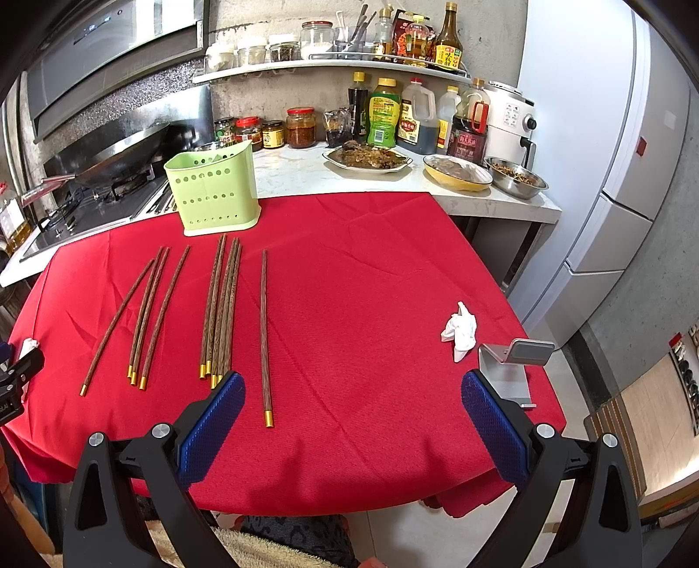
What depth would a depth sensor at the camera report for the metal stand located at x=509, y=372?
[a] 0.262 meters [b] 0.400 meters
a

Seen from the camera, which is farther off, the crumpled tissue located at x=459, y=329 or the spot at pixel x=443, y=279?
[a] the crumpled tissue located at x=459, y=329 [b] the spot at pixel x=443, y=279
b

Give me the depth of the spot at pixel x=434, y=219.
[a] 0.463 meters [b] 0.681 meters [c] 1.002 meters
a

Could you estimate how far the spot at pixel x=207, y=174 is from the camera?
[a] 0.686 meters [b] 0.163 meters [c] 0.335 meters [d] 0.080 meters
c

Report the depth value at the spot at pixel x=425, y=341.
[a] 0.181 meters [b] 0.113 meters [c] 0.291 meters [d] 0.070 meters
c

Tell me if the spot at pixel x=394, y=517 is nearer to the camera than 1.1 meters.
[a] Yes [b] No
a

